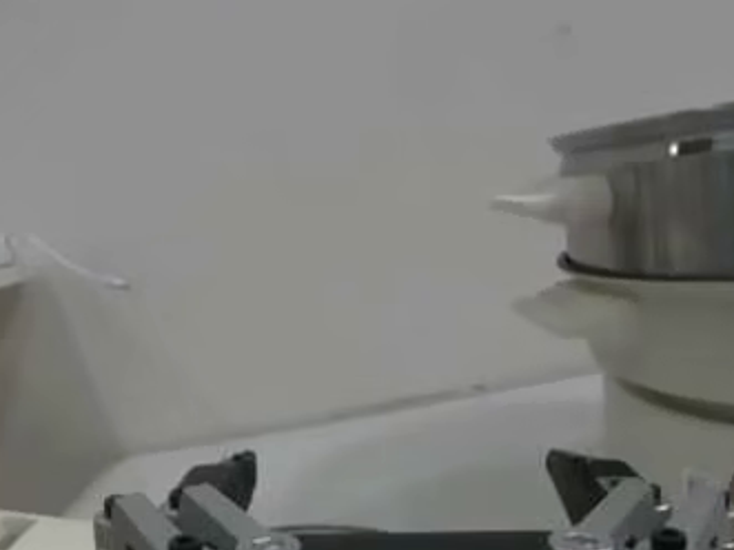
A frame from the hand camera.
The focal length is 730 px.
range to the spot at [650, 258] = 13.4 inches
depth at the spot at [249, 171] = 27.8 inches
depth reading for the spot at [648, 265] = 13.4 inches
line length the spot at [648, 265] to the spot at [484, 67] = 15.3 inches
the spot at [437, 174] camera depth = 27.7 inches
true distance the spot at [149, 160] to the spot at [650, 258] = 20.1 inches
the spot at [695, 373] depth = 13.0 inches
